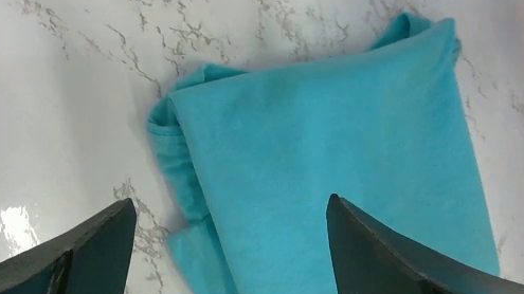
**Question:** If the image gets a direction arrow showing which way the marble must move to reach the gripper, does it point left or right?
1: left 2: right
**Answer:** 2: right

**Question:** Measuring the gap starting at the gripper and ending at the marble, which direction would the ruler point, from the camera's view, right or left?
1: right 2: left
**Answer:** 2: left

